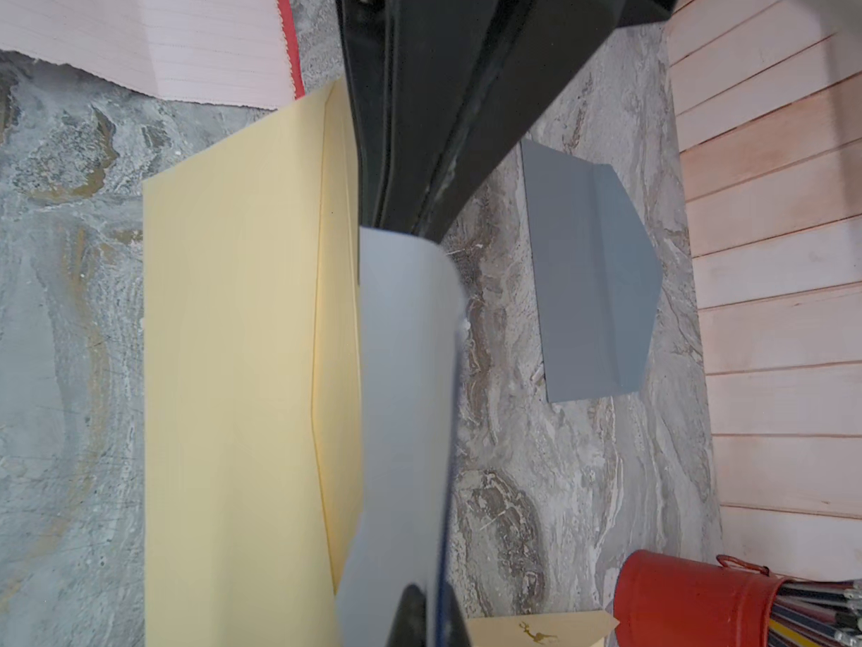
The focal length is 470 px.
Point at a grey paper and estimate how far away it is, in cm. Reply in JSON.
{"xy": [597, 266], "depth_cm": 46.6}
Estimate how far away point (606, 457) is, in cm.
43.4
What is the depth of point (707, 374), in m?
0.590
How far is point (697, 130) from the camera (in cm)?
62.2
